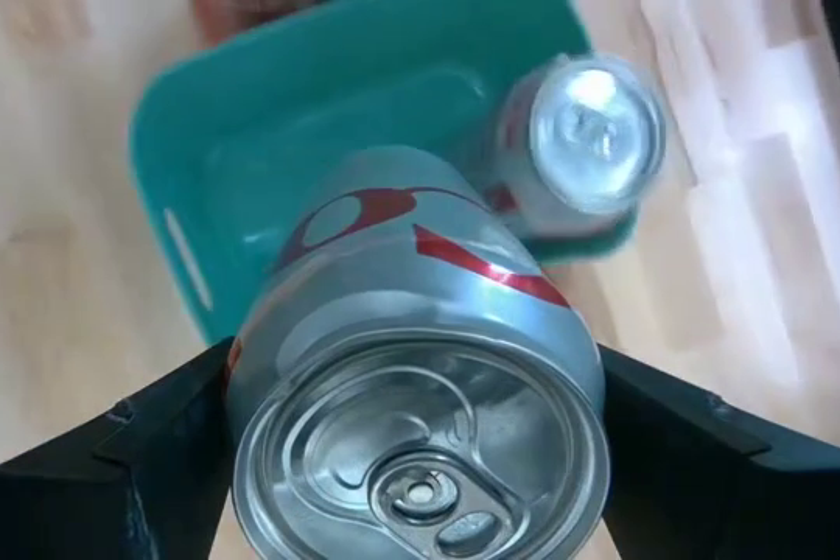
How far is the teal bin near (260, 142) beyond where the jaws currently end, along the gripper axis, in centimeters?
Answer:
18.9 centimeters
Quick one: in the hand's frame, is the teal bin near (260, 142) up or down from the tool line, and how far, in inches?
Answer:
1.1 inches up
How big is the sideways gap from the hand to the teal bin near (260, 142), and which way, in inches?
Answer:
2.7 inches to the left
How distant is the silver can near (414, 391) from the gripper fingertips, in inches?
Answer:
1.8 inches
